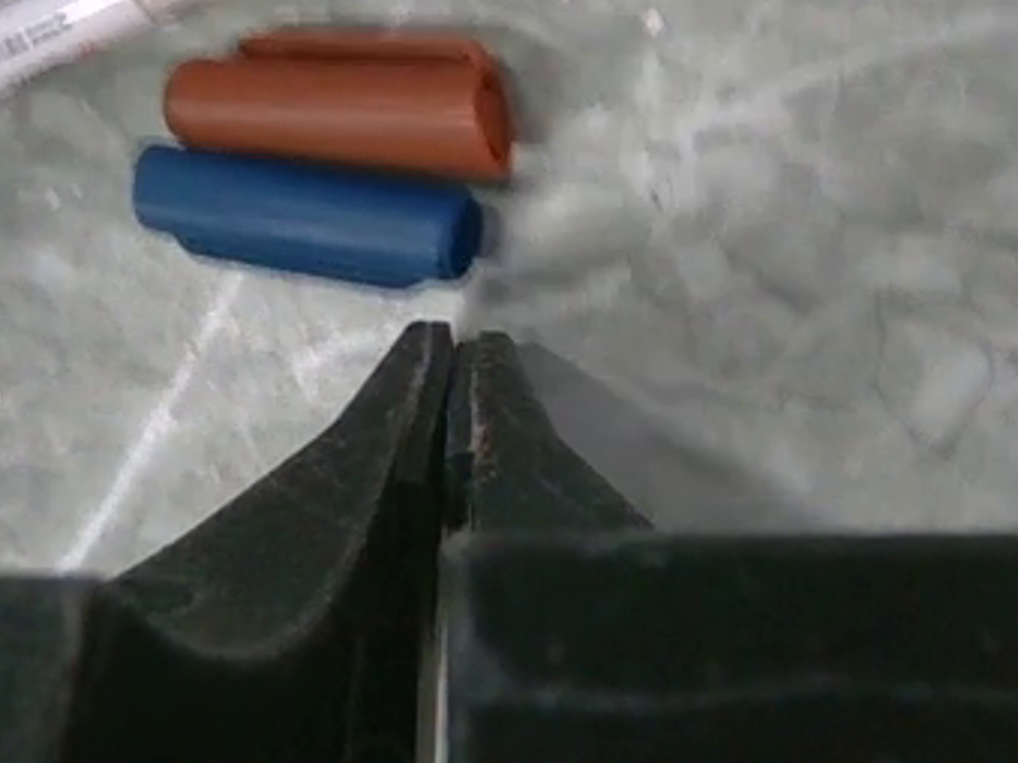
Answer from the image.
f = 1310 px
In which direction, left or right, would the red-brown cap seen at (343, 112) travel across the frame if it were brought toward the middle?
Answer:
right
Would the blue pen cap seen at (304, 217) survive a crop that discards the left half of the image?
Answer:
no
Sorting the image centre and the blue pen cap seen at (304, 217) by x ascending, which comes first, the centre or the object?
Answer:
the object
